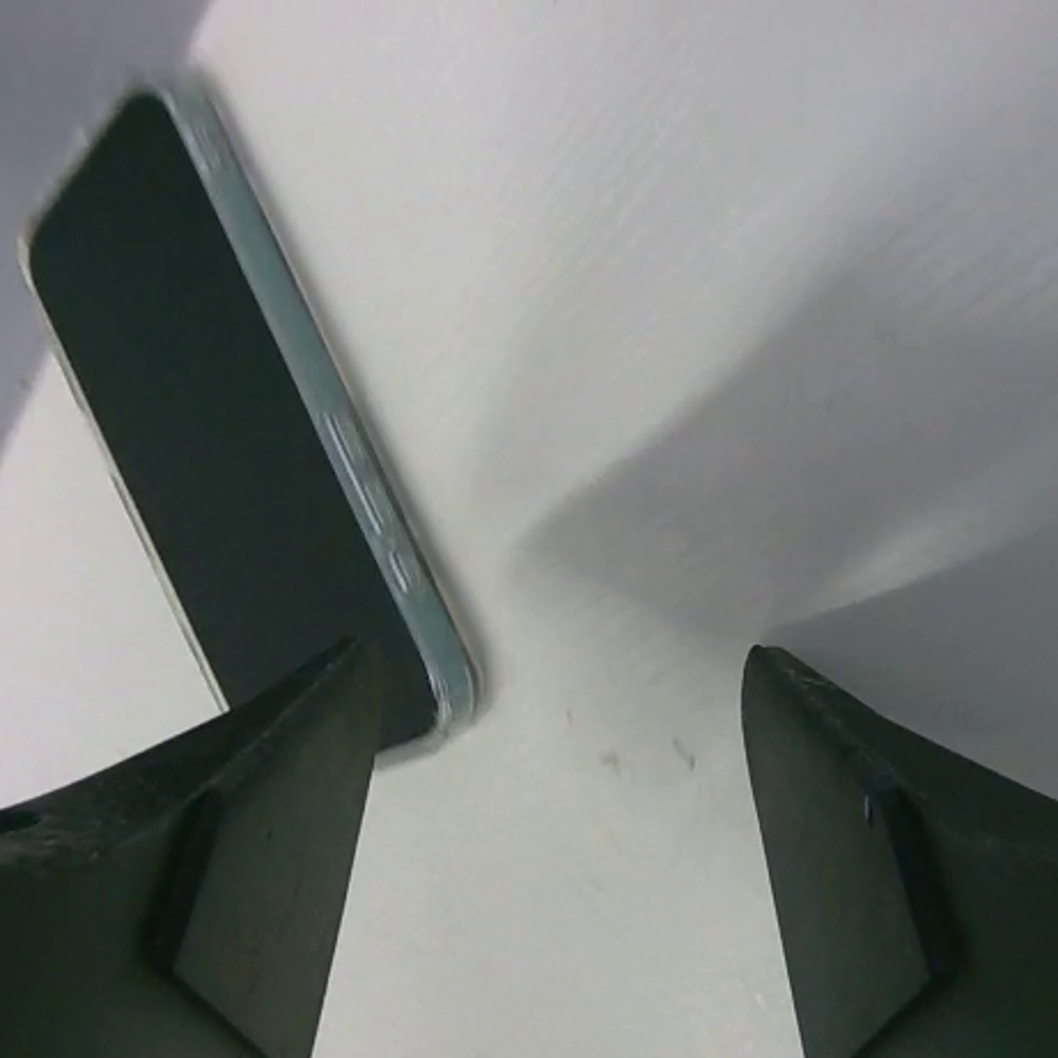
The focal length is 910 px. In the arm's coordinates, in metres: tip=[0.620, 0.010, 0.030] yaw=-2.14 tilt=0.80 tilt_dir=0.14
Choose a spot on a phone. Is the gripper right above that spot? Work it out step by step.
Phone: pixel (196, 356)
Going straight down, the gripper lands at: (619, 628)
Gap right in the picture ≈ -0.098 m
Gap up in the picture ≈ 0.045 m
Picture right, in the arm's axes = (cos(yaw), sin(yaw)) = (cos(-2.14), sin(-2.14)) = (-0.539, -0.842)
Picture up, in the arm's axes = (-sin(yaw), cos(yaw)) = (0.842, -0.539)
Move = gap right · picture right + gap up · picture up = -0.098 · (-0.539, -0.842) + 0.045 · (0.842, -0.539) = (0.091, 0.058) m
Goal = tip + move = (0.620, 0.010) + (0.091, 0.058) = (0.711, 0.068) m
Distance to move = √(0.091² + 0.058²) = 0.108 m
Lined up (within 0.02 m)? 0.108 ≥ 0.02, so no
